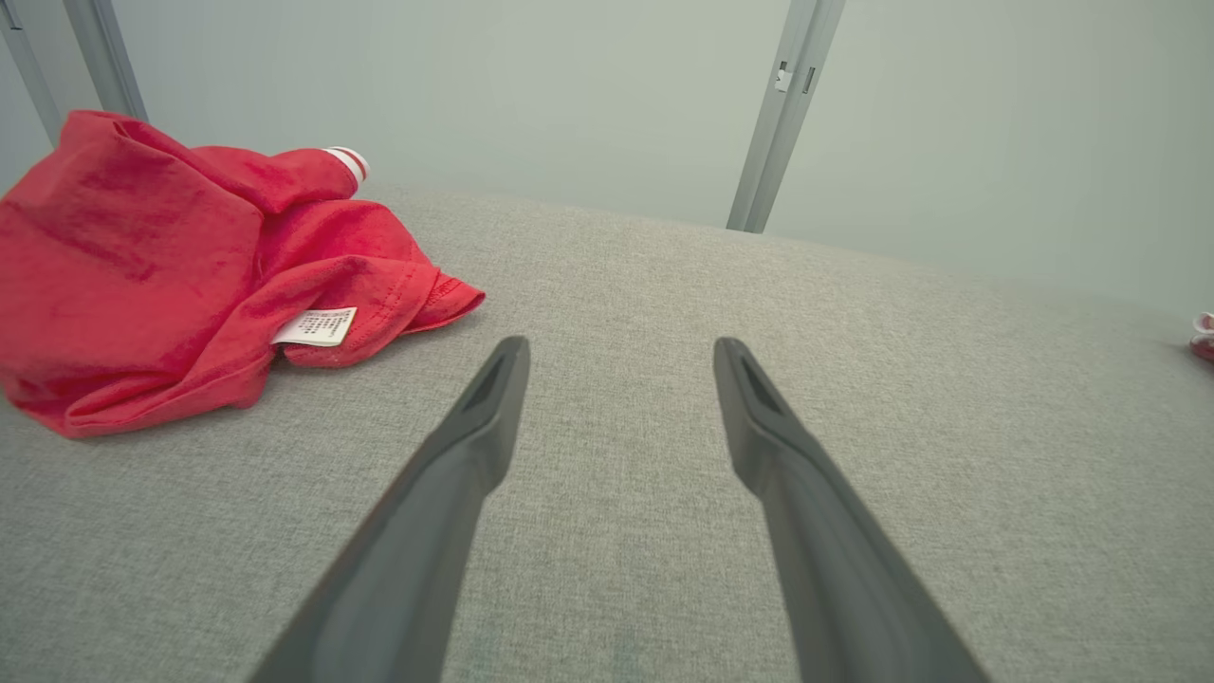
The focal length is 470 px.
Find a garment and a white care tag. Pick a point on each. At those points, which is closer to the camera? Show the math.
Garment: pixel (174, 245), depth ≈ 19.0 cm
White care tag: pixel (318, 328), depth ≈ 21.1 cm
Depths: 19.0 < 21.1
Closer to the camera: garment
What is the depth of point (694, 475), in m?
0.20
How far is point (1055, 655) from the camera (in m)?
0.16
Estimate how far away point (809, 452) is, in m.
0.08
